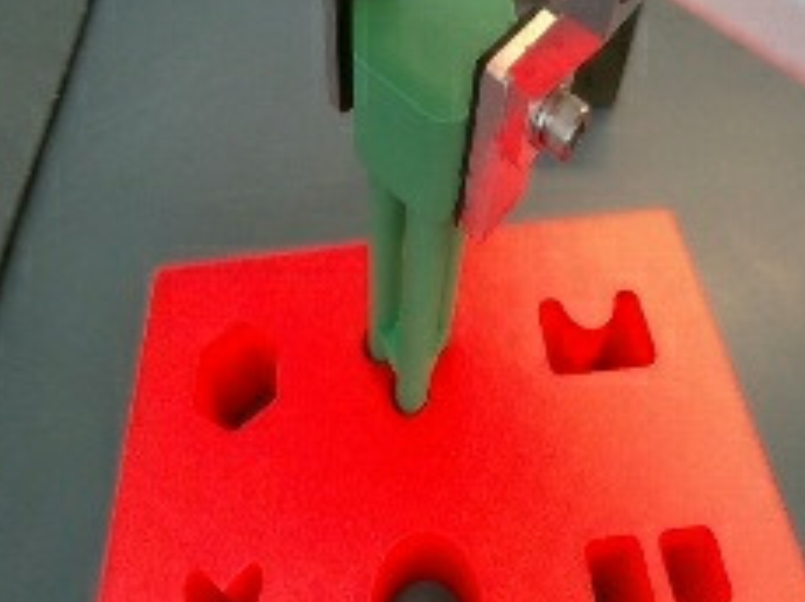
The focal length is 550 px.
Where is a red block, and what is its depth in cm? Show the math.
Location: (600, 498)
Edges: (127, 453), (761, 453)
Size in the image = 761 - 127 = 634 px
Physical size ≈ 22.3 cm
Depth = focal length * physical size / size in the image = 550 * 22.3 / 634 = 19.3 cm
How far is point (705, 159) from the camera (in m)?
0.32
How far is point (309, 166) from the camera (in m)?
0.33
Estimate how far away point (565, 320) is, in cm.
21.8
